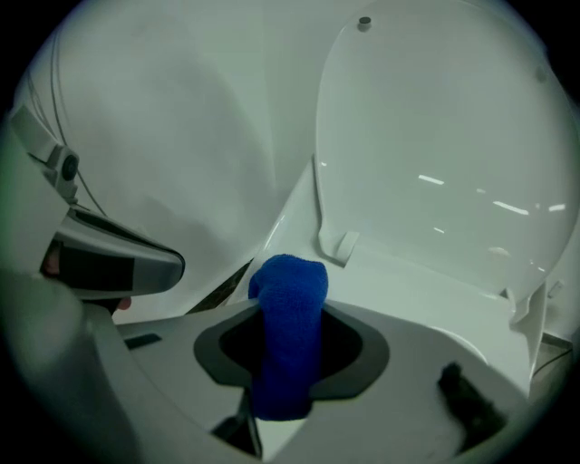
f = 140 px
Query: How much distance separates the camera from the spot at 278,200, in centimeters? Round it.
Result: 69 cm
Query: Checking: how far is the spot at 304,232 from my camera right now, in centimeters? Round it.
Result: 18 cm
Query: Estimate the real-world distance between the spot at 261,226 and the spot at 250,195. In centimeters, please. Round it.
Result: 17 cm
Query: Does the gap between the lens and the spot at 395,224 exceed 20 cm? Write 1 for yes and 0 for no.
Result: 0
